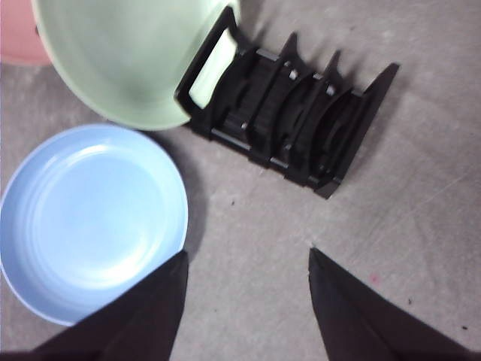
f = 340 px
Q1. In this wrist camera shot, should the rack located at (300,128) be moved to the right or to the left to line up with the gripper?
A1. left

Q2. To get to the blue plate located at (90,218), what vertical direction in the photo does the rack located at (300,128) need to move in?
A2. down

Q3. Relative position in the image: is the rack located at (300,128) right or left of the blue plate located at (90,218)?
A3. right

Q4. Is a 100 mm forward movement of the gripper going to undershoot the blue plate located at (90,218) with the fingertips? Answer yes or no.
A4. yes

